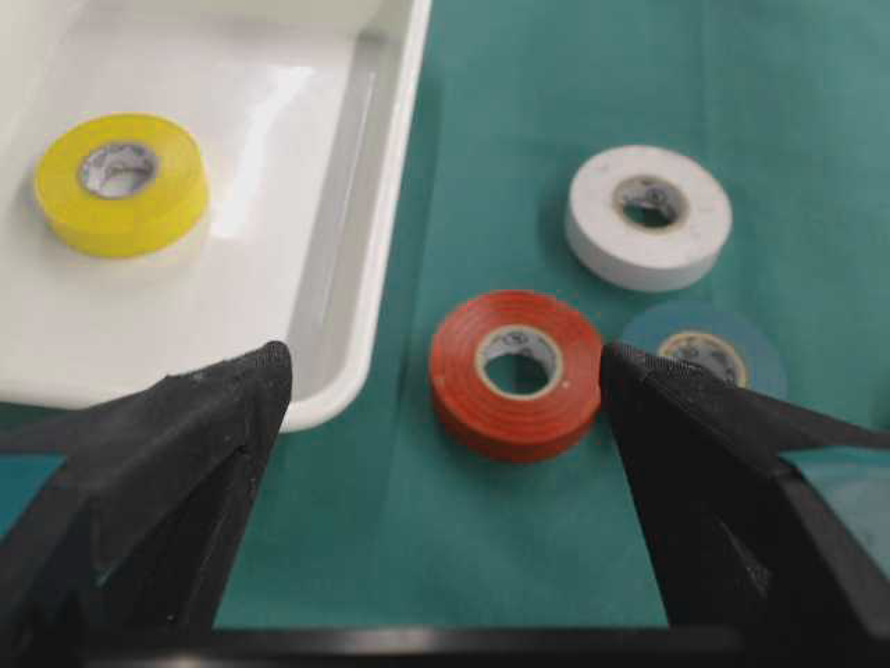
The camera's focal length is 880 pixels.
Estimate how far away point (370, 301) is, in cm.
35.0
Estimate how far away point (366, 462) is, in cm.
35.6
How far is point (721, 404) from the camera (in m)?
0.122
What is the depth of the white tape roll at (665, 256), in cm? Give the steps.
Real span ≈ 7.5 cm
Edge pixels: (569, 206), (730, 233)
Span in the image = √((730 − 569)² + (233 − 206)²) = 163 px
Distance = focal length × real span ÷ span in the image = 880 × 7.5 ÷ 163 = 40.5 cm
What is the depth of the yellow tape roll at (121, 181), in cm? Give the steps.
Real span ≈ 7.2 cm
Edge pixels: (41, 205), (202, 166)
Span in the image = √((202 − 41)² + (205 − 166)²) = 166 px
Distance = focal length × real span ÷ span in the image = 880 × 7.2 ÷ 166 = 38.2 cm
